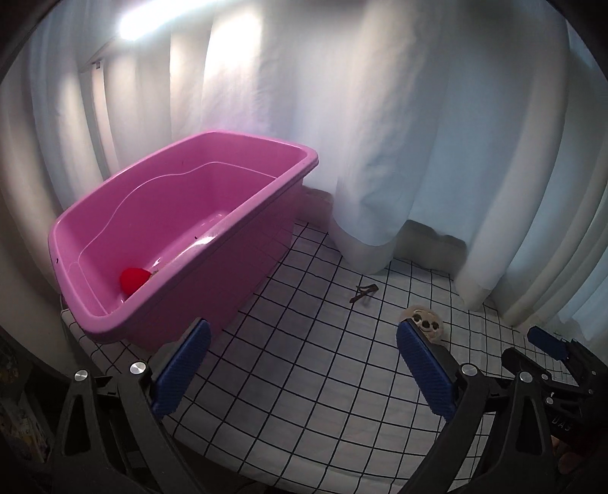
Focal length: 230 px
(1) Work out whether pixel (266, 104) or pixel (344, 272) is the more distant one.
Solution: Pixel (344, 272).
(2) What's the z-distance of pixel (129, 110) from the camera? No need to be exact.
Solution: 30 centimetres.
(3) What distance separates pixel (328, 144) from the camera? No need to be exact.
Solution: 38 centimetres.
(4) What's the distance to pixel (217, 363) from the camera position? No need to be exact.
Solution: 28 centimetres.
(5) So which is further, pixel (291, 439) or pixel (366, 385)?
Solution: Pixel (366, 385).
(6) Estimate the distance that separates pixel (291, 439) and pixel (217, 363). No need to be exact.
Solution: 14 centimetres.
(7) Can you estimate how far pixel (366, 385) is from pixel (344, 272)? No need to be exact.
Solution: 20 centimetres.
